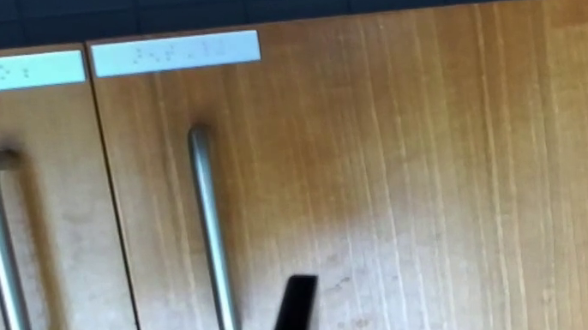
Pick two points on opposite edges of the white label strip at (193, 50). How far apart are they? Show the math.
True size ≈ 7.7 cm
Endpoints: (92, 61), (258, 44)
Size in pixels = √((258 - 92)² + (61 - 44)²) = 167 px
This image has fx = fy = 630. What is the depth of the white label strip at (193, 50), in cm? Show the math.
Distance = focal length · true size / size in pixels = 630 · 7.7 / 167 = 29.0 cm
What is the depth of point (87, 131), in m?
0.298
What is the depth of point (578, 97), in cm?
33.8
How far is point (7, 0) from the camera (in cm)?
56.3
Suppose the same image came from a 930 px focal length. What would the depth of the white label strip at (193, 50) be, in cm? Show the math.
Distance = focal length · true size / size in pixels = 930 · 7.7 / 167 = 42.9 cm
